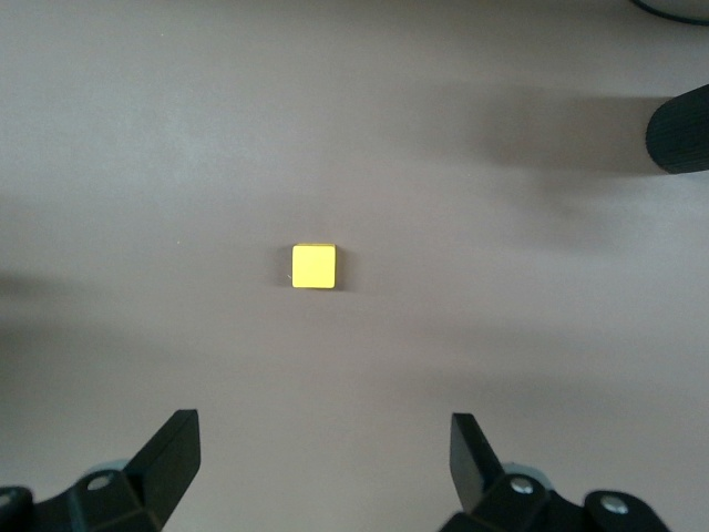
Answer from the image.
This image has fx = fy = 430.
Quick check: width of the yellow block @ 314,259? Roughly 0.049 m.
